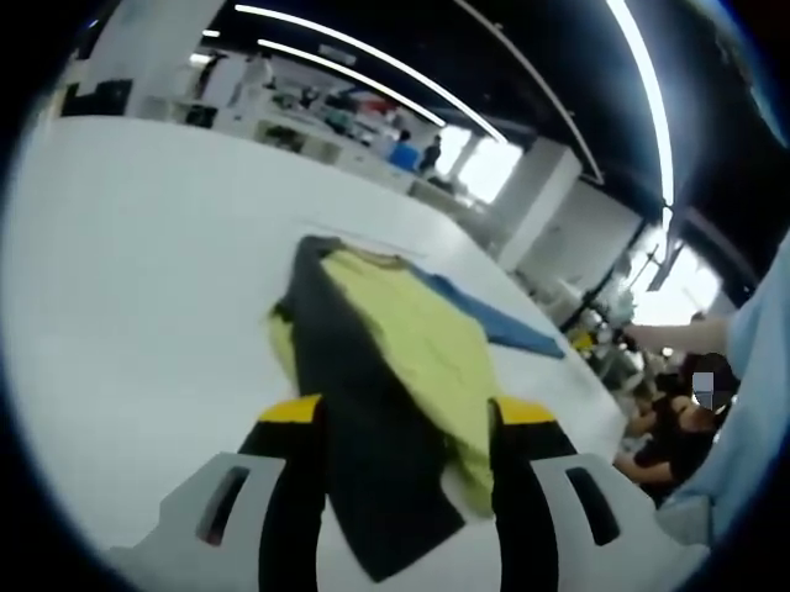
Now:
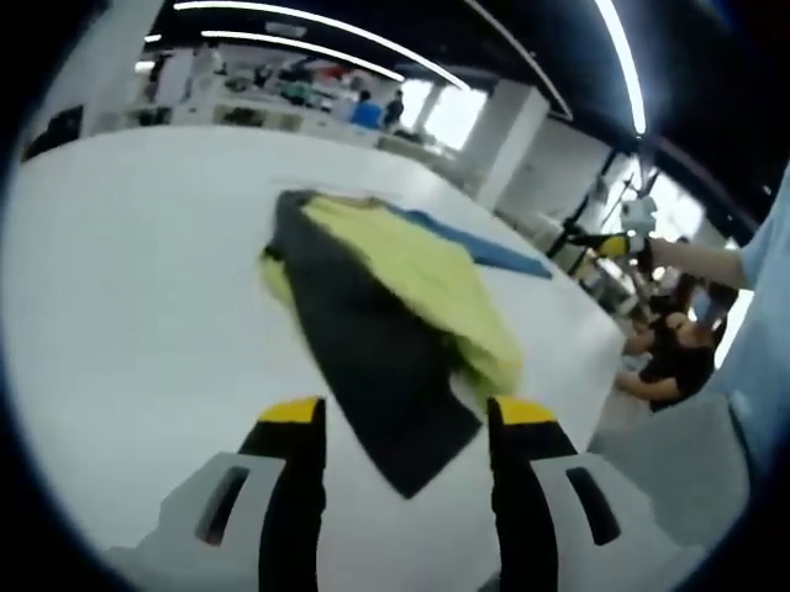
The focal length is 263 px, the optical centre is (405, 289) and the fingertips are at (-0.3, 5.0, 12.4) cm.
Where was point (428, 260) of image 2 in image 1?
[443, 338]
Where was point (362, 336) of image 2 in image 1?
[361, 422]
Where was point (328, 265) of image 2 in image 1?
[338, 335]
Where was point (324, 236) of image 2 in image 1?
[339, 299]
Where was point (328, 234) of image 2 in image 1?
[344, 298]
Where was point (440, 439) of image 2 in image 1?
[419, 534]
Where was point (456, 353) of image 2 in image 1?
[453, 451]
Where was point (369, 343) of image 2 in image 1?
[367, 431]
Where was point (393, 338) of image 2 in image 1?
[392, 429]
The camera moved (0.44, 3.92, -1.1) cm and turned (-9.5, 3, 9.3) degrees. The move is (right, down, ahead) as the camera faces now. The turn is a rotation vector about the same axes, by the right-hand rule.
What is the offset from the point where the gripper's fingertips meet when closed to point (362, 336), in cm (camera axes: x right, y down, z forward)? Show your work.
In image 1: (361, 422)
Lens distortion: too large to triangulate
Depth by eye ≈ 20.5 cm
Right of the camera = (x - centre x) × depth / focal length = (362 - 405) × 20.5 / 263 = -3.4 cm
Down from the camera = (y - centre y) × depth / focal length = (336 - 289) × 20.5 / 263 = 3.7 cm
Offset = (right, down, depth) - fingertips = (-3.4, 3.7, 20.5) - (-0.3, 5.0, 12.4) = (-3.1, -1.3, 8.1) cm
Between the fingers? no
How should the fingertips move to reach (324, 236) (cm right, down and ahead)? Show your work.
In image 1: (339, 299)
Lens distortion: too large to triangulate
Depth by eye ≈ 27.6 cm
Right of the camera ≈ -8.9 cm
Down from the camera ≈ -5.9 cm
Offset = (right, down, depth) - fingertips = (-8.9, -5.9, 27.6) - (-0.3, 5.0, 12.4) = (-8.6, -10.9, 15.2) cm
Between the fingers? no
